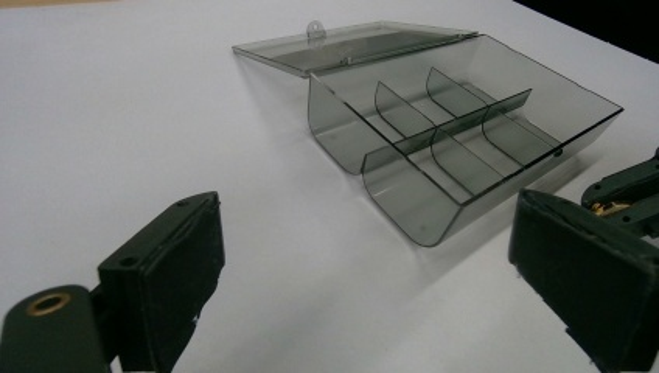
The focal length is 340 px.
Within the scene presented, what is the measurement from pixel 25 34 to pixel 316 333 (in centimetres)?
33.2

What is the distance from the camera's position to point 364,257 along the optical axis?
176mm

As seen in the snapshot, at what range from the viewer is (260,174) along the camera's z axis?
205 mm

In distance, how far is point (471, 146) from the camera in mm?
250

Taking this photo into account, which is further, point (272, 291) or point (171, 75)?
point (171, 75)

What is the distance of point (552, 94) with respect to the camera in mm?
262

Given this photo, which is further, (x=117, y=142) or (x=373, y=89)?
(x=373, y=89)

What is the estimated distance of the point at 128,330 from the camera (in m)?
0.064

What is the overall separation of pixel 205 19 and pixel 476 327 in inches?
13.88

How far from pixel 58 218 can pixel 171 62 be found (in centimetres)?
16.0

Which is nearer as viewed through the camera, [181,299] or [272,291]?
[181,299]

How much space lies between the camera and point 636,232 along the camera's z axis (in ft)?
0.540

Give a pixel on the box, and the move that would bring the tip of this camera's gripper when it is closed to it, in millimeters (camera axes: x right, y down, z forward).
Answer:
[467,132], offset (93, -48, 137)

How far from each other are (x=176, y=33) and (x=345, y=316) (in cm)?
29.4

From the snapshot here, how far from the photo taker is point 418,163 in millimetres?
227

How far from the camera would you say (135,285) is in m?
0.061

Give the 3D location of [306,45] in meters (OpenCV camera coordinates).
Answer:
(-0.022, -0.135, 0.323)

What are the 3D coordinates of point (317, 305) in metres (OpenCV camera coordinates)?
(-0.006, 0.055, 0.155)
